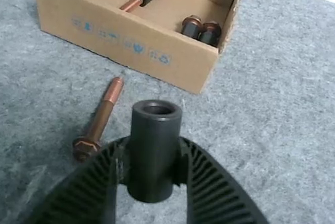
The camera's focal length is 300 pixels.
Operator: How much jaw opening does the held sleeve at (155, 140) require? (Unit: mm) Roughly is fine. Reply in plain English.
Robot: 20 mm, roughly.
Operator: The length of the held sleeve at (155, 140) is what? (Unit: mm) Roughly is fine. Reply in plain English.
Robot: About 41 mm, I think.
